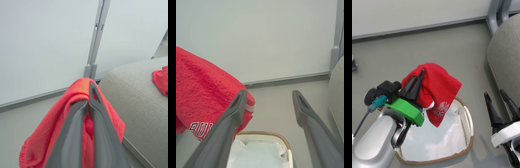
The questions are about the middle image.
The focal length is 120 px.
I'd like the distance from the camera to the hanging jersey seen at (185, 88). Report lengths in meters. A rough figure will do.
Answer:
approx. 0.17 meters
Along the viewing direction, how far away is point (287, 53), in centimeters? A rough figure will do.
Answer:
approx. 64 centimeters
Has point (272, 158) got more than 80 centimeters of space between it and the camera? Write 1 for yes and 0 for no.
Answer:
0
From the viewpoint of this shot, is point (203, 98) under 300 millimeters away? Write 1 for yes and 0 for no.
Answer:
1
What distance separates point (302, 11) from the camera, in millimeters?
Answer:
approx. 512 millimeters
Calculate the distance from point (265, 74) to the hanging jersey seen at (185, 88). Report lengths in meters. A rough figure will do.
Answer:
approx. 0.61 meters
